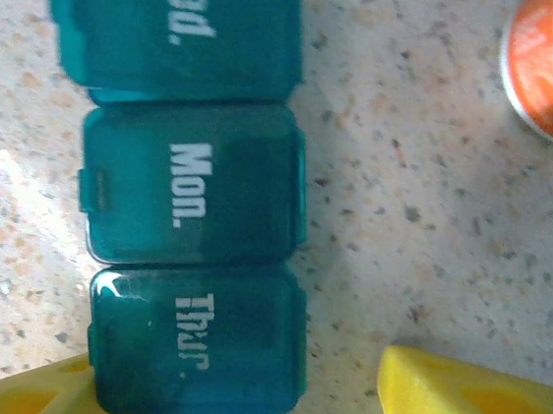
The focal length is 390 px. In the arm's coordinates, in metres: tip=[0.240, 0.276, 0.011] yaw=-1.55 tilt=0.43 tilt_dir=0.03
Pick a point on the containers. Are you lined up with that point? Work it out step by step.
Containers: at (193, 279)
Where the gripper would land: (254, 366)
Error right in the image ≈ -0.011 m
Error up in the image ≈ 0.025 m
Image right, in the arm's axes = (cos(yaw), sin(yaw)) = (cos(-1.55), sin(-1.55)) = (0.021, -1.000)
Image up, in the arm's axes = (-sin(yaw), cos(yaw)) = (1.000, 0.021)
Move = error right * image right + error up * image up = -0.011 * (0.021, -1.000) + 0.025 * (1.000, 0.021) = (0.025, 0.012) m
Target = tip + move = (0.240, 0.276) + (0.025, 0.012) = (0.265, 0.288) m
Distance to move = sqrt(0.025^2 + 0.012^2) = 0.028 m
Lined up (within 0.02 m)? 0.028 >= 0.02, so no
